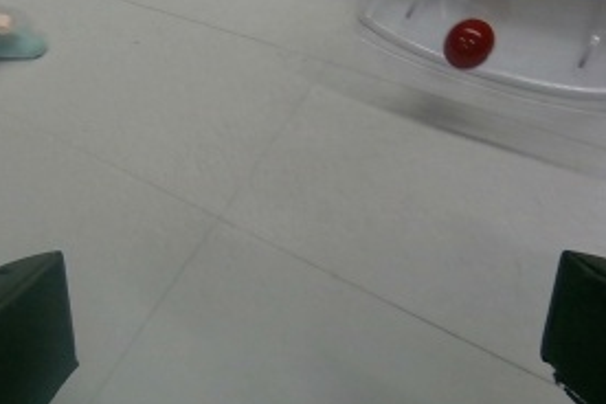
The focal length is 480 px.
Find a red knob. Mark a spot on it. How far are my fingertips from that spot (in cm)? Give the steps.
Where the fingertips would meet: at (300, 266), depth: about 11.2 cm
Red knob: at (470, 36), depth: about 16.8 cm
Forward = object depth - fingertip depth = 16.8 - 11.2 = 5.6 cm
Right of the fingertips: about 6.5 cm
Down from the fingertips: about -7.8 cm
Straight-line distance = sqrt(forward^2 + right^2 + down^2) = sqrt(5.6^2 + 6.5^2 + (-7.8)^2) = 11.6 cm
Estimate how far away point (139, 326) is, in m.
0.181
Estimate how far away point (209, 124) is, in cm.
21.7
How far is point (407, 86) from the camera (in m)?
0.207
